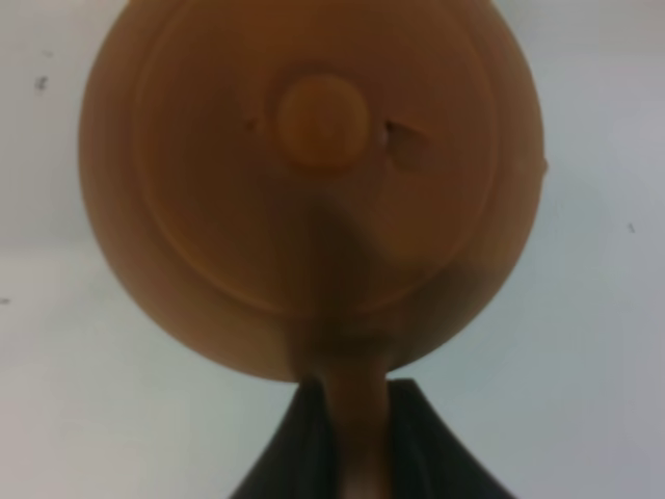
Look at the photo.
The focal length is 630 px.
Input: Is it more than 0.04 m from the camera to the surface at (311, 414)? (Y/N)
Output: Y.
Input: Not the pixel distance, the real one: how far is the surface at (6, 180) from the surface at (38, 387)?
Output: Approximately 0.095 m.
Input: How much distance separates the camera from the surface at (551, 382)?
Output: Approximately 0.284 m.
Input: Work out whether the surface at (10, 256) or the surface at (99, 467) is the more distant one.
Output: The surface at (99, 467).
